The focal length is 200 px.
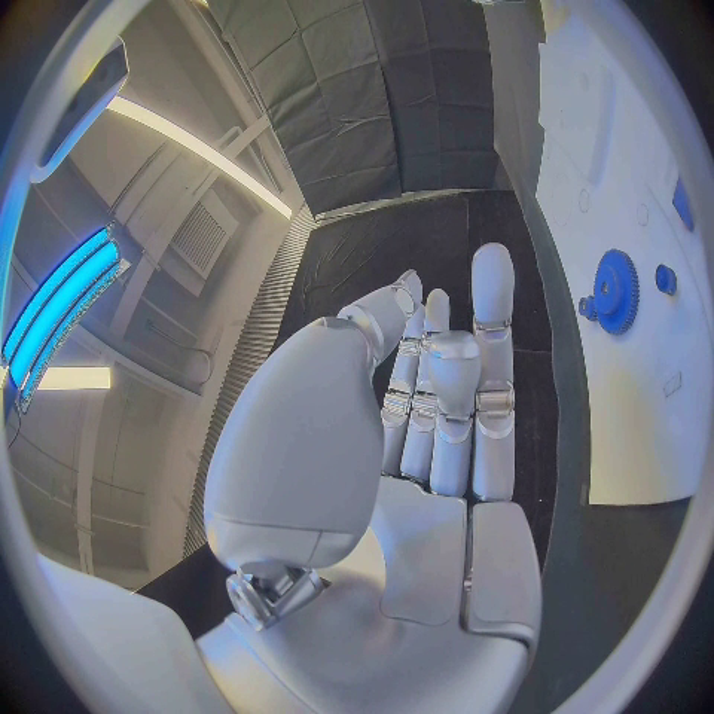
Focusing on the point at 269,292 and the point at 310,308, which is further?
the point at 269,292

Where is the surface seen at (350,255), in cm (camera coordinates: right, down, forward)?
(-5.6, -46.0, 107.0)

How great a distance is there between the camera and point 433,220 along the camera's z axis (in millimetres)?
929

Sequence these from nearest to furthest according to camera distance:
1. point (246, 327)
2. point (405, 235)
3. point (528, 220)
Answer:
point (528, 220)
point (405, 235)
point (246, 327)

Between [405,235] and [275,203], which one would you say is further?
[275,203]

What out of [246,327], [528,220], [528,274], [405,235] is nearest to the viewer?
[528,220]

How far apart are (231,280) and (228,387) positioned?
859 millimetres

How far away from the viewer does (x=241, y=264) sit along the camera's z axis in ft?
5.231

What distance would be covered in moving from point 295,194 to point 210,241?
3.306 ft

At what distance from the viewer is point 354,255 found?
105.4 centimetres

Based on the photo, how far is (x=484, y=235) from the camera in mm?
787

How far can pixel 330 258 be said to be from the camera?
1.133m

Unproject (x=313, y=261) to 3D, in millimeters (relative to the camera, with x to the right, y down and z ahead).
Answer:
(-297, -490, 1198)

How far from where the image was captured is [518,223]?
734 mm

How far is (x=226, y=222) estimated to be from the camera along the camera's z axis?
1517mm

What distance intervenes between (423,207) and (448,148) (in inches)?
12.15

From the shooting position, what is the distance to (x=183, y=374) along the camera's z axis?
4.098 ft

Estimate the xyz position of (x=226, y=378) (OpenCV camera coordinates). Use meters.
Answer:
(-0.888, 0.107, 1.175)

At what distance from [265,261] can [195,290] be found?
2.163 ft

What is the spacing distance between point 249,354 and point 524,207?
135.9 cm

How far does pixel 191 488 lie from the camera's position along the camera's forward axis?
993 millimetres

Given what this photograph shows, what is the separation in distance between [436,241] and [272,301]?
101.1cm

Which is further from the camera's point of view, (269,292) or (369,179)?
(269,292)
